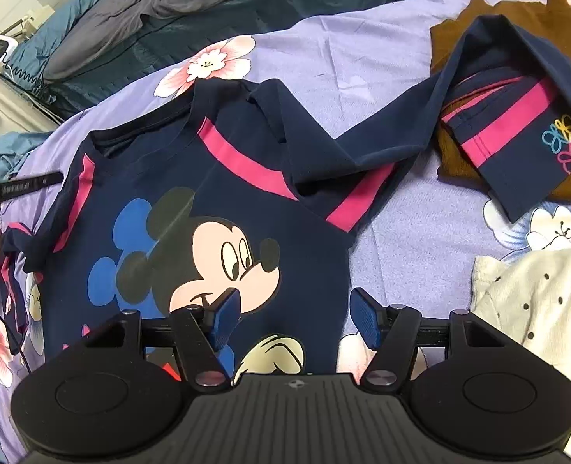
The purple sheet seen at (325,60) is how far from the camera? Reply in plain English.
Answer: 277 mm from the camera.
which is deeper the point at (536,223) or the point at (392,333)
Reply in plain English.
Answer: The point at (536,223) is more distant.
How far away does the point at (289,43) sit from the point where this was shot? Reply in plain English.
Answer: I'd estimate 305 mm.
